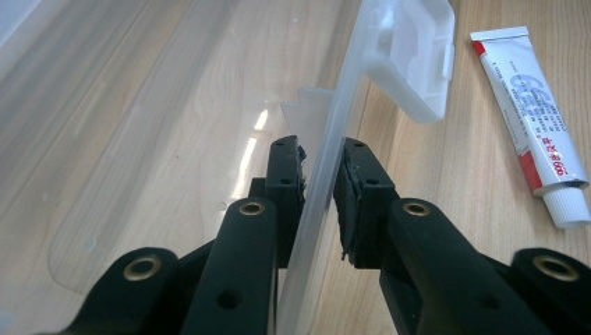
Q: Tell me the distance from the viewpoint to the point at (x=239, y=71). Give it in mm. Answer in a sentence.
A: The distance from the camera to the point at (x=239, y=71) is 232 mm.
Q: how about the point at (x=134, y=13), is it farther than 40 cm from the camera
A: Nope
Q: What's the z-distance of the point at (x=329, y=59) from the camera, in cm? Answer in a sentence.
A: The camera is separated from the point at (x=329, y=59) by 22.4 cm.
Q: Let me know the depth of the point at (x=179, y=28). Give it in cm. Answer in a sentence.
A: The estimated depth of the point at (x=179, y=28) from the camera is 26.3 cm.
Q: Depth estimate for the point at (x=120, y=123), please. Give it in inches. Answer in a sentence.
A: The point at (x=120, y=123) sits 9.0 in from the camera.
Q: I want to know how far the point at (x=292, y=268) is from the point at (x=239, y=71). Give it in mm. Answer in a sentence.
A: The point at (x=292, y=268) and the point at (x=239, y=71) are 186 mm apart.
